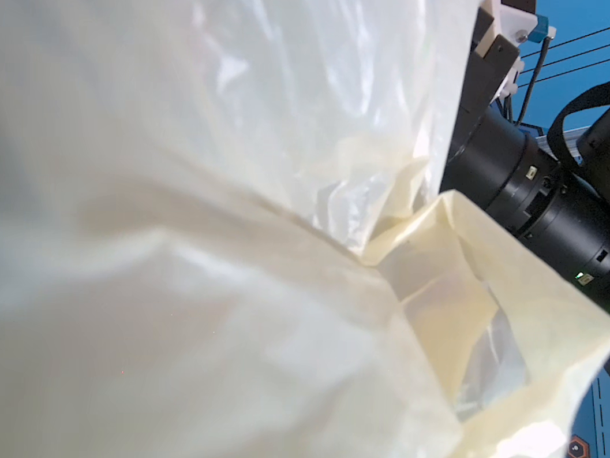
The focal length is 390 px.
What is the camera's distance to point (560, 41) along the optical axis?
2.112 feet

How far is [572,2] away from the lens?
1.903ft

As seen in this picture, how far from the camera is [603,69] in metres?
0.670

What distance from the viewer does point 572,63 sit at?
26.55 inches
